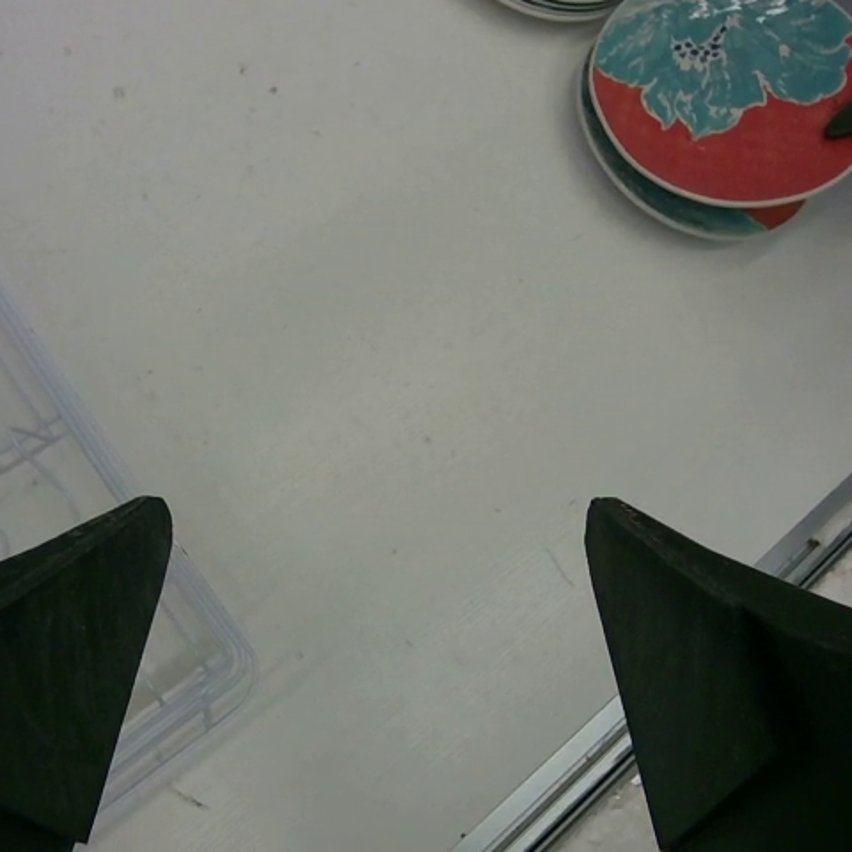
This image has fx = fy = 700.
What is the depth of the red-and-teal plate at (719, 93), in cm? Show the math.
True span ≈ 18.9 cm
Edges: (595, 103), (845, 103)
Span in the image = 845 − 595 = 250 px
Distance from the camera = focal length × true span / span in the image = 700 × 18.9 / 250 = 52.9 cm
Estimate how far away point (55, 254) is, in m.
0.45
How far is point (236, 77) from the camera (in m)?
0.50
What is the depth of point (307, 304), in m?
0.47
